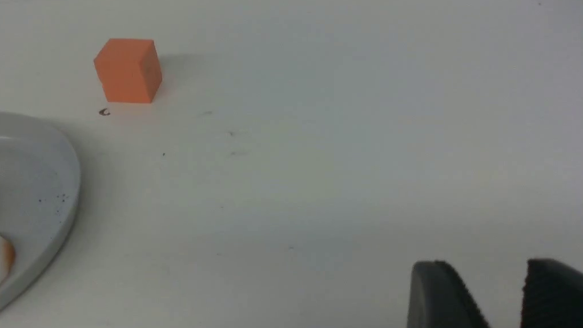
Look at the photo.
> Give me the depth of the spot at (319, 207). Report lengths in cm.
roughly 30.9 cm
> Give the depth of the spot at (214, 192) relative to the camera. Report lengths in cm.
roughly 32.0 cm
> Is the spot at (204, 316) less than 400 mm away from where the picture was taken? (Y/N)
Y
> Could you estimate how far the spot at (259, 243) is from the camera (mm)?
roughly 291 mm
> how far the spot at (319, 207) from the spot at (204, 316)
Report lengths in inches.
roughly 3.7 in
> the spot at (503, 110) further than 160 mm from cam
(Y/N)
Y
